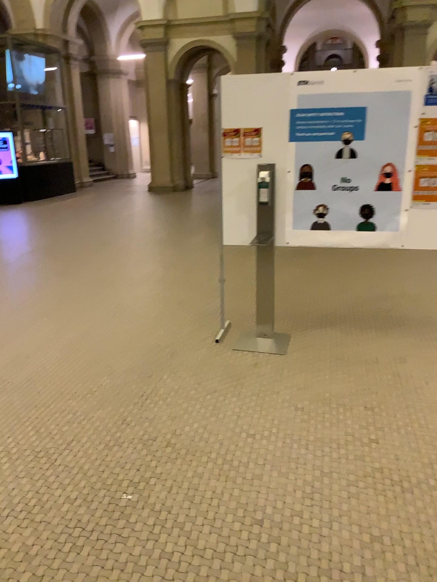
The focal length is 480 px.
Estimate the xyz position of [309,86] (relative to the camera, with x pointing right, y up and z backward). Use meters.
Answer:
(0.62, 1.35, -3.28)

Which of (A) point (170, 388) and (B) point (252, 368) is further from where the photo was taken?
(B) point (252, 368)

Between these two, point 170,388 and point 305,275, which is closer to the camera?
point 170,388

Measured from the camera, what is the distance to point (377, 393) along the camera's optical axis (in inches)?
116

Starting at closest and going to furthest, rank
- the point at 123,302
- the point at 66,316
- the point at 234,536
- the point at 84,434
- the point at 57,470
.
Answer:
the point at 234,536, the point at 57,470, the point at 84,434, the point at 66,316, the point at 123,302

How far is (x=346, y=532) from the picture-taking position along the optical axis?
6.29ft

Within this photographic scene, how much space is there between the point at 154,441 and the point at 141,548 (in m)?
0.67

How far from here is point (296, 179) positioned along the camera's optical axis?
11.3 feet

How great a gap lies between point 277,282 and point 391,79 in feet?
7.25

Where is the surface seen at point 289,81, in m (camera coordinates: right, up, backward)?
(0.49, 1.38, -3.29)

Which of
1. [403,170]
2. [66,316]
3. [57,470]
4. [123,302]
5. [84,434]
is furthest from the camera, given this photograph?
[123,302]

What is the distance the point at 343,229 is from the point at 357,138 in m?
0.63

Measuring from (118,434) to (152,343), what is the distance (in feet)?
3.90

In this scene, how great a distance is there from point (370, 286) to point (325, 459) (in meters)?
2.64

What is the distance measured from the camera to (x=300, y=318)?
13.6ft

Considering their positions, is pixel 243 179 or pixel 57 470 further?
pixel 243 179

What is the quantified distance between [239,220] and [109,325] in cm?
143

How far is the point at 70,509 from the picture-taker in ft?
6.76

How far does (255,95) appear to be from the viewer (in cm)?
336

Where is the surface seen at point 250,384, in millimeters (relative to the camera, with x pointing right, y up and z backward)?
(210, -638, -3090)

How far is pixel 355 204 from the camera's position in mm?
3422

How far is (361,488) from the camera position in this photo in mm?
2146

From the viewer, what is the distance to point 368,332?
12.6 feet
